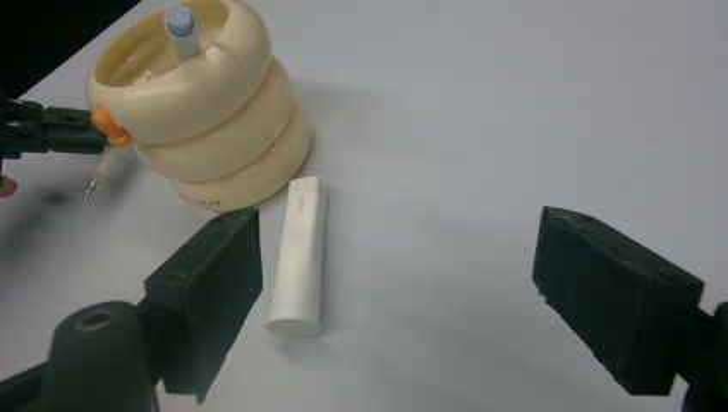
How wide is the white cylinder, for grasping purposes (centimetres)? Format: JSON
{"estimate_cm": 2.2}

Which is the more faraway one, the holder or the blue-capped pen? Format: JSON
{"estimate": "holder"}

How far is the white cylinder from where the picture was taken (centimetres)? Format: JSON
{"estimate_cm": 19.1}

